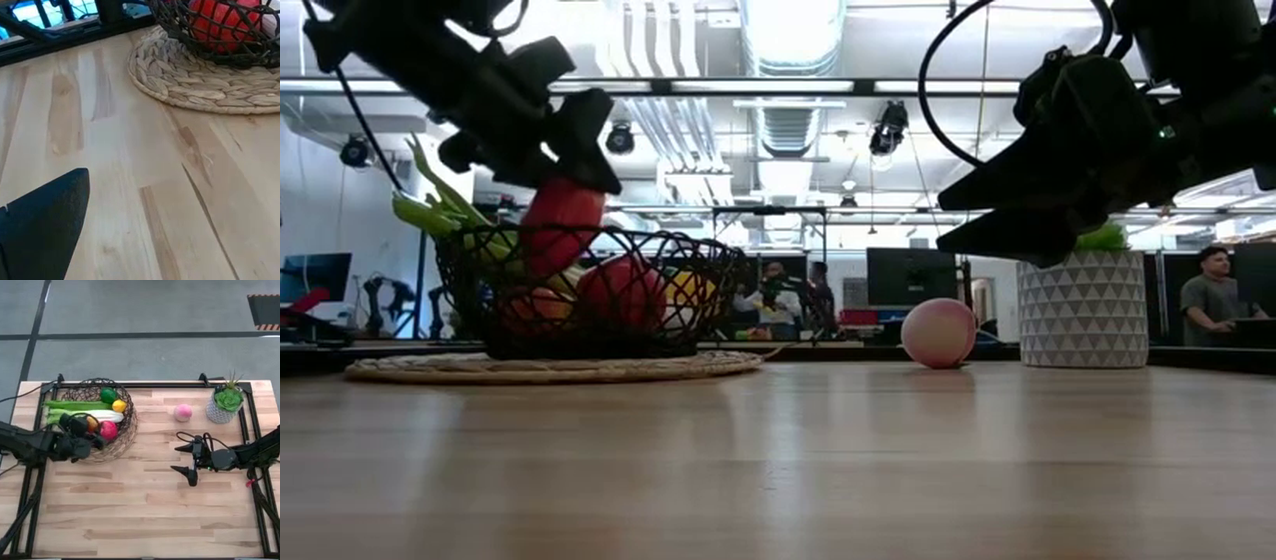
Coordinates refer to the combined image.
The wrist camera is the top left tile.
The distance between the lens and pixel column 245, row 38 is 31.5 cm.
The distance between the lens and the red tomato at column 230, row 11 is 29.8 cm.
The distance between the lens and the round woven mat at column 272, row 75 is 33.6 cm.
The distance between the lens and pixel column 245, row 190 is 23.0 cm.
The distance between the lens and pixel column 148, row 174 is 26.8 cm.
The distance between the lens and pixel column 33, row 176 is 30.1 cm.
